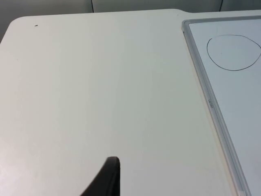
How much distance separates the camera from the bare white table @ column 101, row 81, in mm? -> Approximately 553 mm.
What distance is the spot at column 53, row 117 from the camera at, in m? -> That's 0.492 m.
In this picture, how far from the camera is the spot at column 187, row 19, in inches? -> About 27.6 in.
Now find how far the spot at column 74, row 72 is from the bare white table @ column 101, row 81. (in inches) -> The distance is about 2.9 in.
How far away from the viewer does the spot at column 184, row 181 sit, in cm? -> It's about 39.8 cm away.
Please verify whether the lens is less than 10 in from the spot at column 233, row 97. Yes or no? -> no
